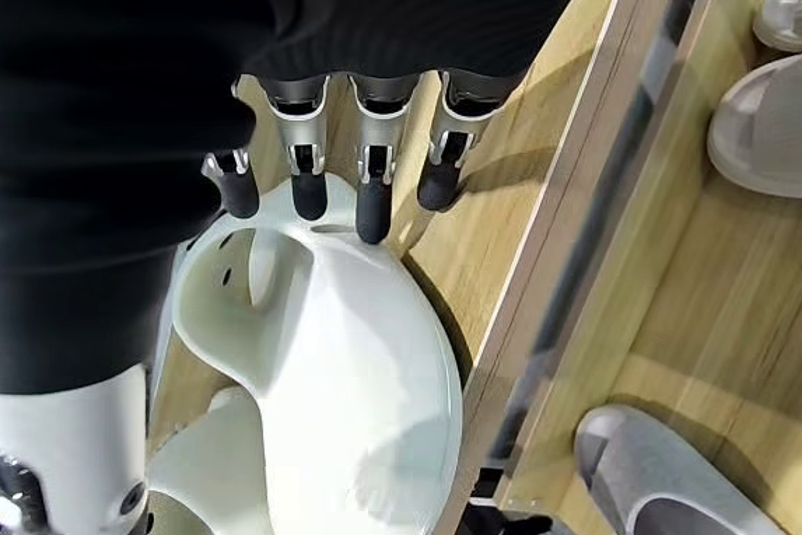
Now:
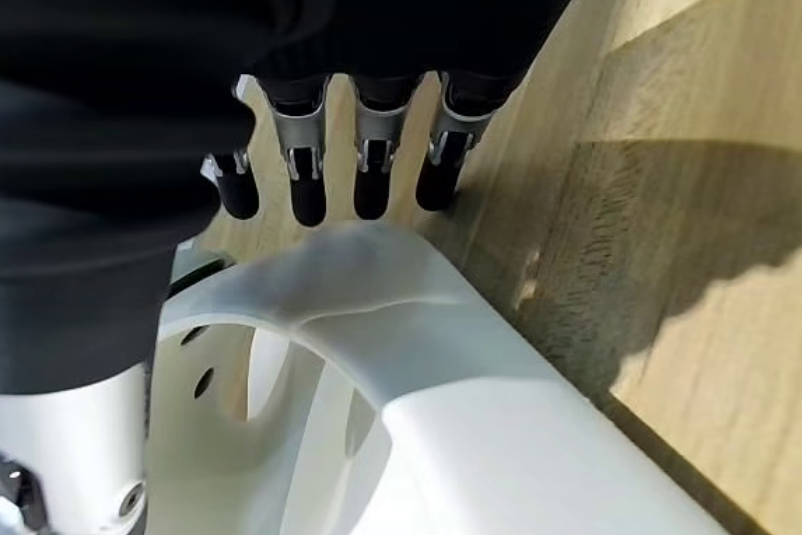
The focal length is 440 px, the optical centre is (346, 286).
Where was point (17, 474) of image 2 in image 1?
on the gripper
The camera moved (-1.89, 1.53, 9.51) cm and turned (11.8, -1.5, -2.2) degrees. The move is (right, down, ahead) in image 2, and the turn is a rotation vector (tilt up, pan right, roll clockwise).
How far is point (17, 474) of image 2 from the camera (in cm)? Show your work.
Same point in image 1: it moves with the camera, so can't triangulate
Depth ≈ 6.9 cm
